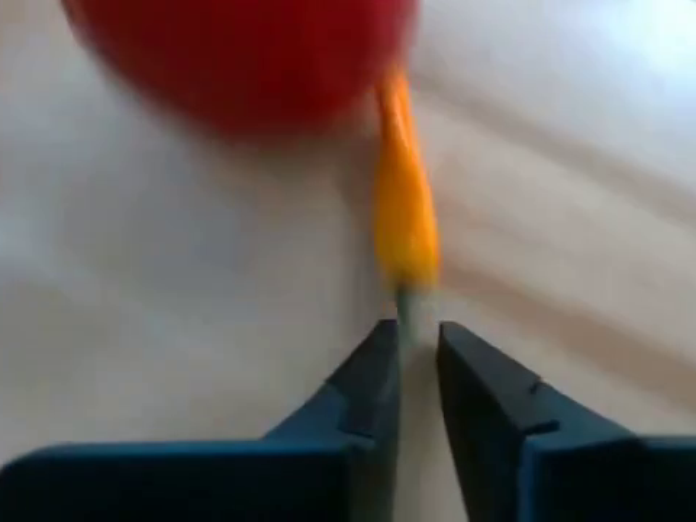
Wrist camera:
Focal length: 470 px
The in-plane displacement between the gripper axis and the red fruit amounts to 31 millimetres left and 59 millimetres up.
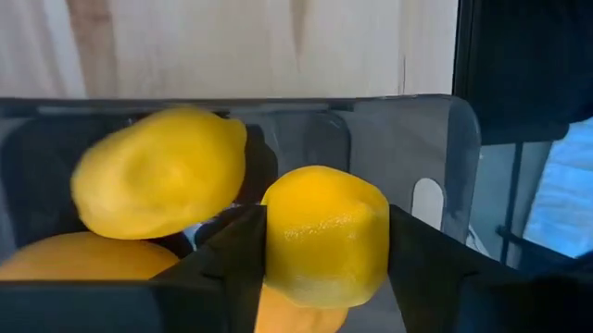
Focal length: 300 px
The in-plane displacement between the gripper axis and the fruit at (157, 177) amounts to 60 millimetres left and 16 millimetres up.
